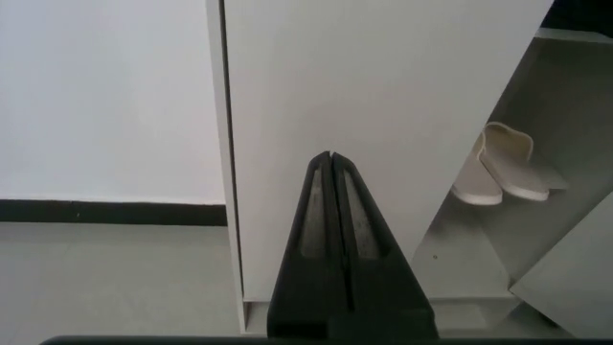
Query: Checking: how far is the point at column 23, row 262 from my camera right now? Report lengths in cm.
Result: approx. 68.2 cm
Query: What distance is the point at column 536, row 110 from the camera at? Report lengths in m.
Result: approx. 0.565 m
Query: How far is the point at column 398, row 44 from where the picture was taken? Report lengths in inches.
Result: approx. 9.7 in
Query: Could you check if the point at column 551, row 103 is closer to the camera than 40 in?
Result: yes
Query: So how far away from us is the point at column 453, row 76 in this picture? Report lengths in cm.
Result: approx. 27.1 cm
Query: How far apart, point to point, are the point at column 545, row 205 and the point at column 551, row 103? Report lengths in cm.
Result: approx. 17.6 cm
